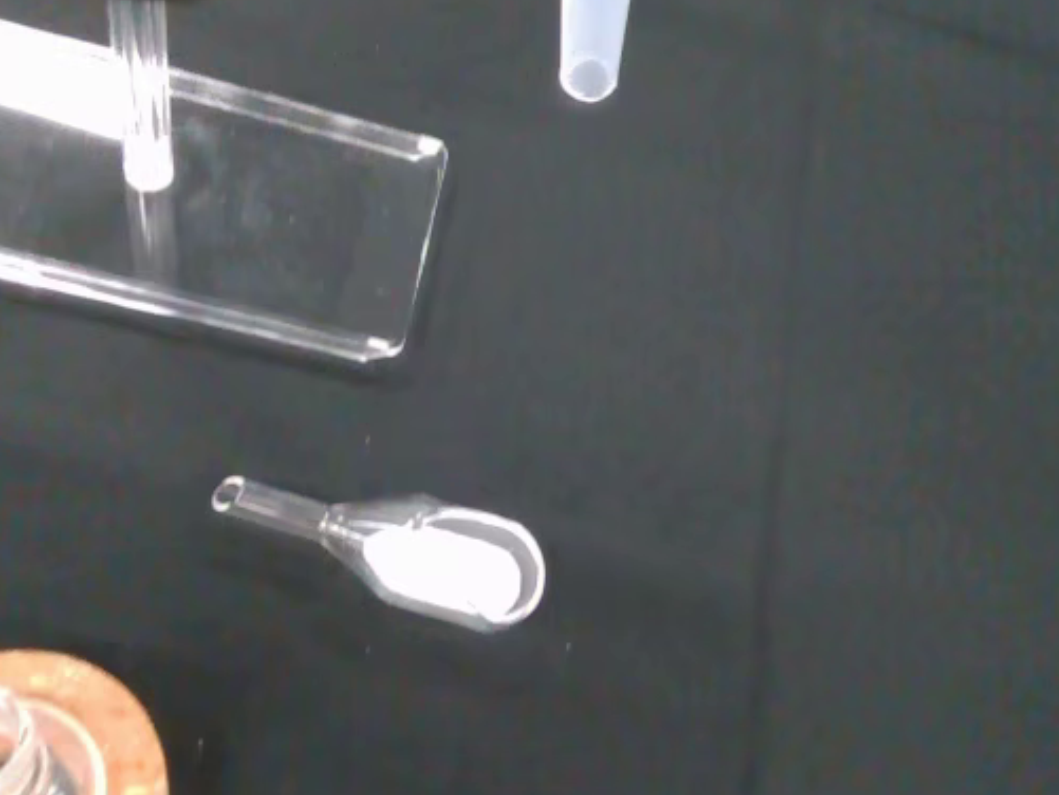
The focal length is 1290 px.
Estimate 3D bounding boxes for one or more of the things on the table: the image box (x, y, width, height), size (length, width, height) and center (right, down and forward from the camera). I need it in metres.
1. clear glass scoop: [211, 476, 334, 156], [0.107, 0.031, 0.025], [-0.048, 0.048, 0.414] m

